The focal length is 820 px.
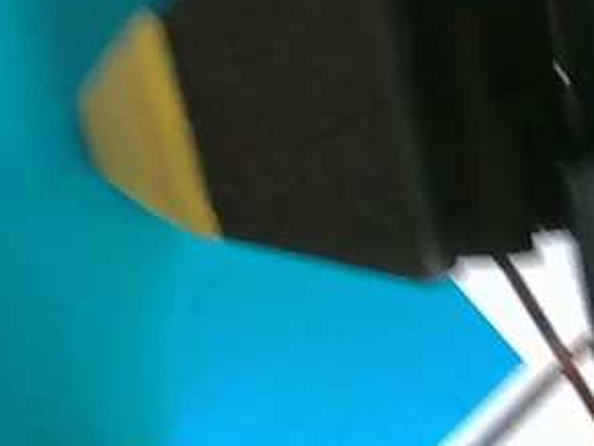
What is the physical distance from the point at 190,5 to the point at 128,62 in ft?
0.050

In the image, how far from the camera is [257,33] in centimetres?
11.2

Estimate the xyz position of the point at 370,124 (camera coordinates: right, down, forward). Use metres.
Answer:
(0.010, -0.013, 0.110)

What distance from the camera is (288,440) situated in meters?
0.162

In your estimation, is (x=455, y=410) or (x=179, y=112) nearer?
(x=179, y=112)

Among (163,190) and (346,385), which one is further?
(346,385)

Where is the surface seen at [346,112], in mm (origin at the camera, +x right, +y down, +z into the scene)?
(6, -15, 111)

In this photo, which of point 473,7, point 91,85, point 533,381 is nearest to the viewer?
point 473,7

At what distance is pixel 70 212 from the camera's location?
0.489 ft

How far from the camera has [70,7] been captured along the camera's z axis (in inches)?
6.08

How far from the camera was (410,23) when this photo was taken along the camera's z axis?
0.109m

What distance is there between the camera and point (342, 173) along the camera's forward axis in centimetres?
11.4

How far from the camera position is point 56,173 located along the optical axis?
0.149 meters

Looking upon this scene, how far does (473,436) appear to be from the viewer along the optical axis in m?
0.183

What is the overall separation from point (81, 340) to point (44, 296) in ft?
0.034

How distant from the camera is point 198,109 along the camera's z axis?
118 mm

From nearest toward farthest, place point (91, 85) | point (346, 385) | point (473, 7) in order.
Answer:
point (473, 7)
point (91, 85)
point (346, 385)

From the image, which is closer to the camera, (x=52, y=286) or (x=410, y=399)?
(x=52, y=286)

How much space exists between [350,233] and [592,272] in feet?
0.116

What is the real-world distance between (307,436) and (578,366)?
2.92 inches

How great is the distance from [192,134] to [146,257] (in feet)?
0.139

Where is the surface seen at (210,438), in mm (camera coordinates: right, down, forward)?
(-17, 41, 155)
